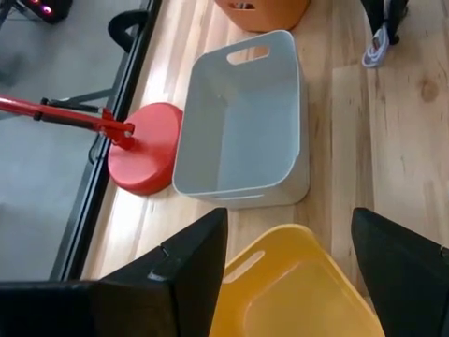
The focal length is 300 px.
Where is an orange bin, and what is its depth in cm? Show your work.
Position in the image: (259, 15)
Edge pixels: (227, 15), (302, 15)
Span in pixels = 302 - 227 = 75 px
True span ≈ 11.7 cm
Depth = focal length * true span / span in pixels = 300 * 11.7 / 75 = 46.8 cm
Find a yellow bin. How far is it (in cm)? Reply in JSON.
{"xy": [288, 295], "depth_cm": 31.1}
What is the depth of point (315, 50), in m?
0.43
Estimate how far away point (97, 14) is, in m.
3.00
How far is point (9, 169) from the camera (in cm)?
254.7
